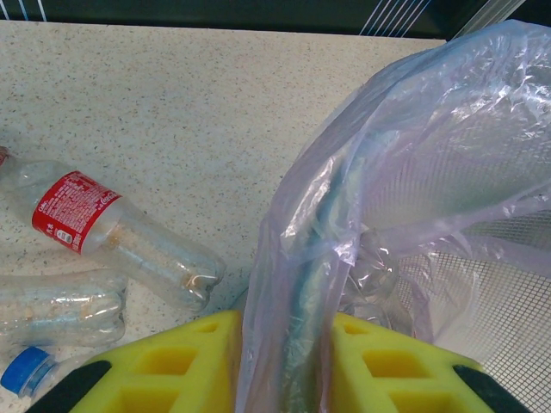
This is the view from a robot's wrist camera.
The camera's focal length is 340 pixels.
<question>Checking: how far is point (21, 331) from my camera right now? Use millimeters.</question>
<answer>Estimated at 278mm.</answer>
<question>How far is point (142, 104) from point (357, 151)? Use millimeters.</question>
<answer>Looks like 376mm.</answer>
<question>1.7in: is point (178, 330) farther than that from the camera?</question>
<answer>yes</answer>
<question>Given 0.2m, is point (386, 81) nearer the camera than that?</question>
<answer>yes</answer>
